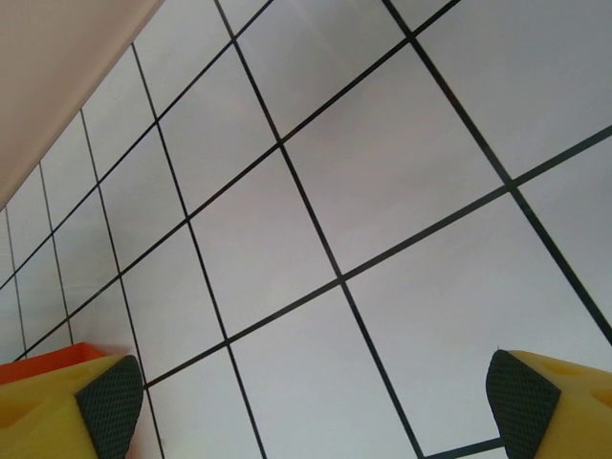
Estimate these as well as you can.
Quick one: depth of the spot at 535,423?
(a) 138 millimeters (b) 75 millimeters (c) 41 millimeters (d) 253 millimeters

b

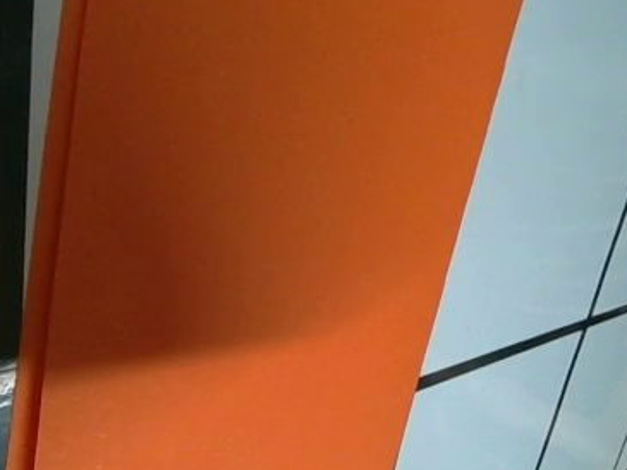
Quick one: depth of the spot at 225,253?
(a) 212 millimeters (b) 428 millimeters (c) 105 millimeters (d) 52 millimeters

c

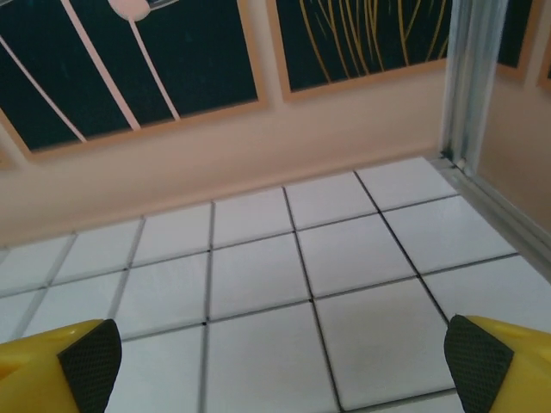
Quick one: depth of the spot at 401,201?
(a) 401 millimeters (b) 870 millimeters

a

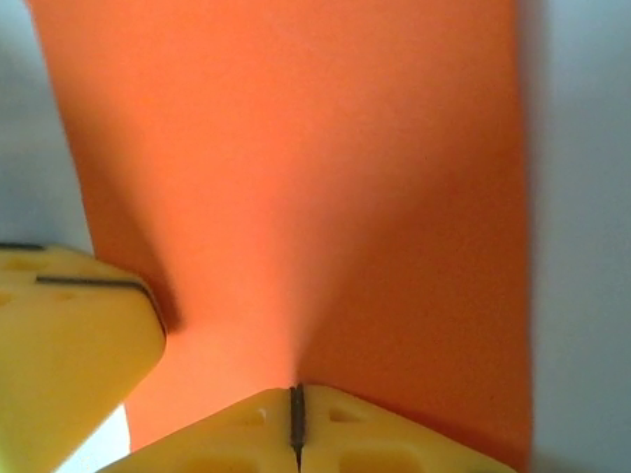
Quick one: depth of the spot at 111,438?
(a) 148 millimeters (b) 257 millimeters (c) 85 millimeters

a

